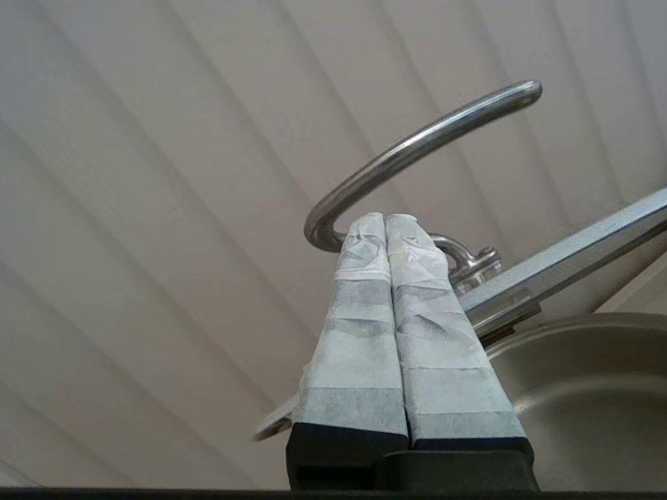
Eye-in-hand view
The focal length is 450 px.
What's the distance from my viewpoint to the spot at (x=231, y=86)? Give it in centimetres. No need to be exact. Number only.
38
Which is farther from the spot the photo was taken from, the spot at (x=344, y=118) or the spot at (x=92, y=64)?
spot at (x=344, y=118)
Has the spot at (x=160, y=145) got more than 80 cm of space between it and the camera?
no
Is the spot at (x=170, y=428) less than 18 cm from the camera?
no
Estimate how far the spot at (x=92, y=64) lies from the spot at (x=623, y=314) in the physical scene. Give it in centimetres. No need to be exact. Number only.
48
Is the spot at (x=583, y=167) or is the spot at (x=623, y=314) the farther one from the camera?
spot at (x=583, y=167)
Let me check the distance from the spot at (x=231, y=86) to the spot at (x=170, y=428). Give it in centimetres. No need to be exact. Number only.
32
